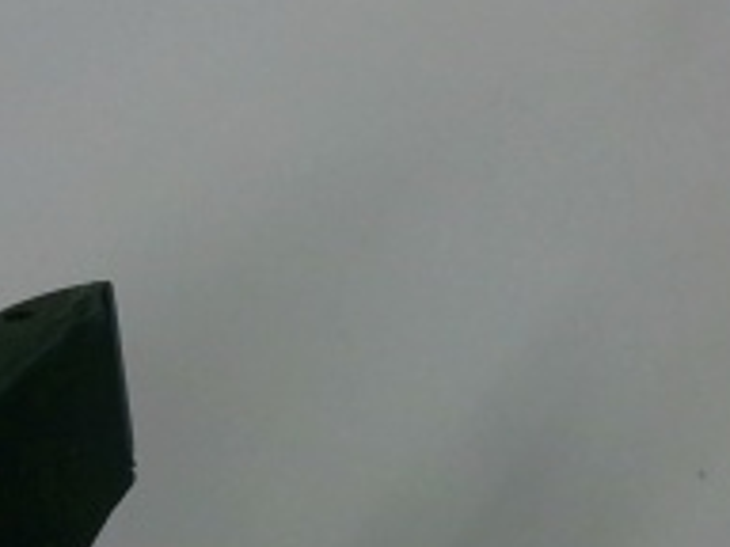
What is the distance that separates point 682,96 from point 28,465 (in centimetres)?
22.4

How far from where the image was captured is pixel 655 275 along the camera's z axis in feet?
0.688

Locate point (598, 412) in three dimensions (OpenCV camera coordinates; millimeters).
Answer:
(55, 32, 189)

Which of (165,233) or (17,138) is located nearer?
(165,233)

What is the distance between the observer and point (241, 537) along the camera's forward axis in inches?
7.06

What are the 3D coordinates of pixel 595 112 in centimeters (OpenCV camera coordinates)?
(7.0, -4.9, 24.5)

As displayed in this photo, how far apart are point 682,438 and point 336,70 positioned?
15.4 centimetres

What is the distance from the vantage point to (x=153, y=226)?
0.232 meters

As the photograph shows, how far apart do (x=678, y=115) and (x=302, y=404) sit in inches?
5.60

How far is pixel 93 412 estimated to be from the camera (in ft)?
0.286

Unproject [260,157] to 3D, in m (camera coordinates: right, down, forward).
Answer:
(-0.030, -0.034, 0.244)

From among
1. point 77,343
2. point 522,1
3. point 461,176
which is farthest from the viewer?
point 522,1

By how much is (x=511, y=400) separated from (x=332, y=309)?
0.051 m

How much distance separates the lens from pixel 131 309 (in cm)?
21.6

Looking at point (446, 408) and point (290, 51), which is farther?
point (290, 51)

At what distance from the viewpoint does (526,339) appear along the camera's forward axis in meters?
0.201

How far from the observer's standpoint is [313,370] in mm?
202

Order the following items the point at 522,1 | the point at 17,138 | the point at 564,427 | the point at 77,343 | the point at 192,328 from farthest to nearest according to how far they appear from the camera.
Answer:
the point at 522,1, the point at 17,138, the point at 192,328, the point at 564,427, the point at 77,343

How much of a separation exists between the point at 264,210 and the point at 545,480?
0.106m

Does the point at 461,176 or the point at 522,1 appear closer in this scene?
the point at 461,176

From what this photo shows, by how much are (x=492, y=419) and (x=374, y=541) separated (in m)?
0.038

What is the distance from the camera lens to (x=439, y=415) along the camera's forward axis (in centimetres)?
19.2

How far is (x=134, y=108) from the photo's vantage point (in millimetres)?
260
